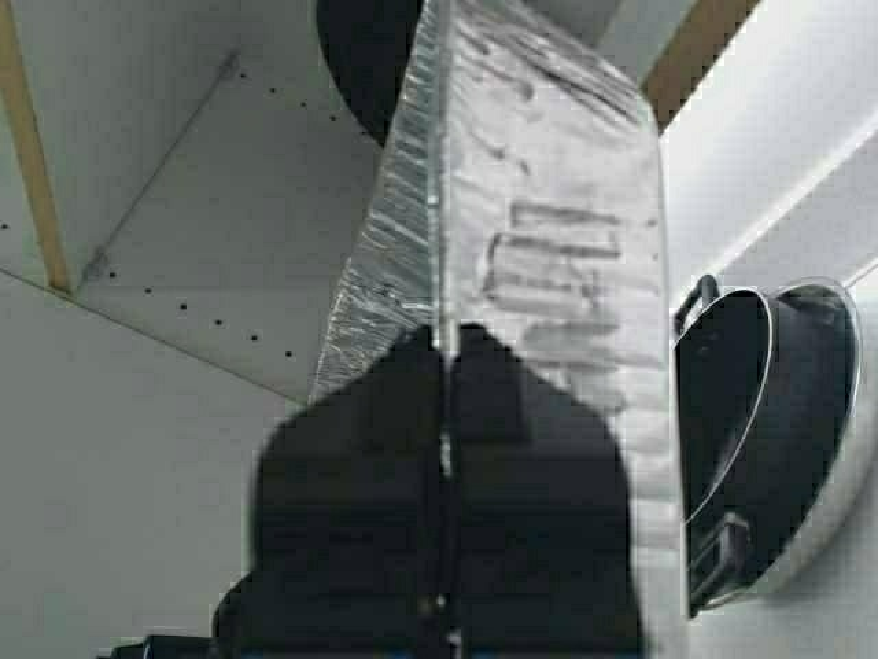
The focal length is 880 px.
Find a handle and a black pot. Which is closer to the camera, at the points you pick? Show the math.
Handle: pixel (718, 563), depth: about 62.9 cm
Black pot: pixel (738, 363), depth: about 82.5 cm
Compare the depths: 62.9 < 82.5
Closer: handle
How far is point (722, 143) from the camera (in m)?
0.767
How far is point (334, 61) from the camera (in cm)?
78.3
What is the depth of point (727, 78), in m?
0.707
